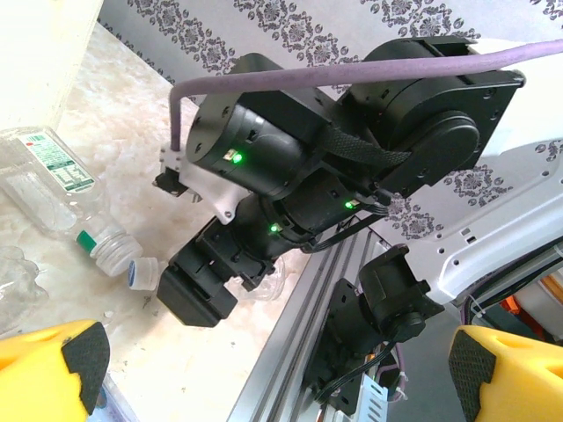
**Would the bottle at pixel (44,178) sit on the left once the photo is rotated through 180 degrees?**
no

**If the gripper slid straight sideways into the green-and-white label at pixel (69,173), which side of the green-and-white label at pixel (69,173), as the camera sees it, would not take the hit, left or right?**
left

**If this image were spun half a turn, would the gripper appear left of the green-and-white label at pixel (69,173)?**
yes

